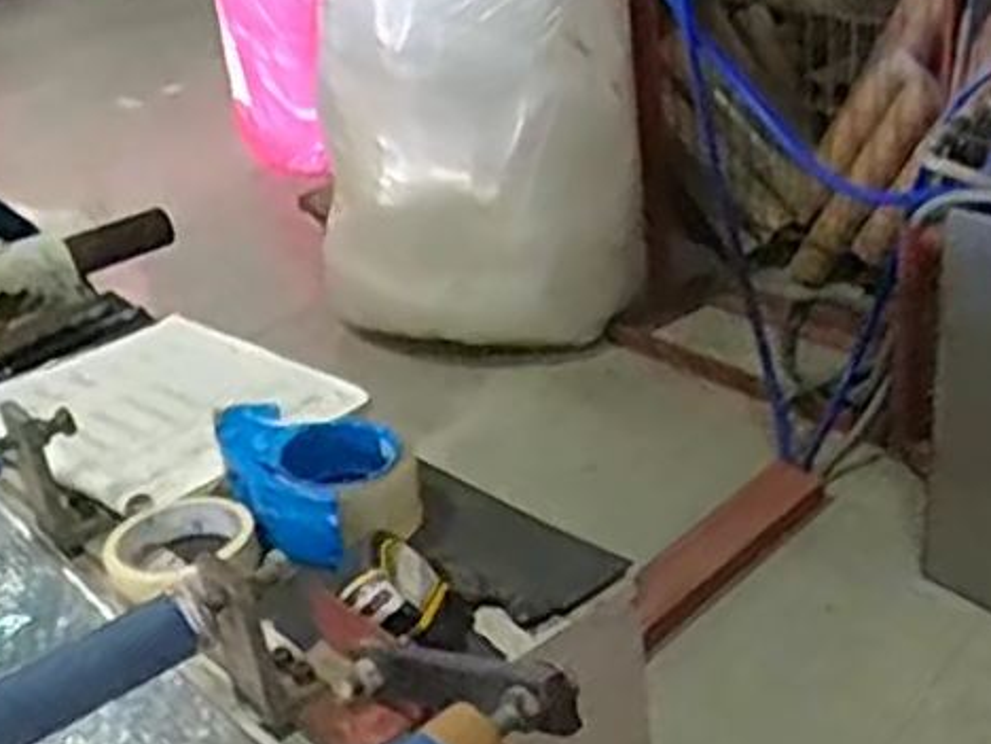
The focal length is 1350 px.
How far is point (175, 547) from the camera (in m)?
0.859
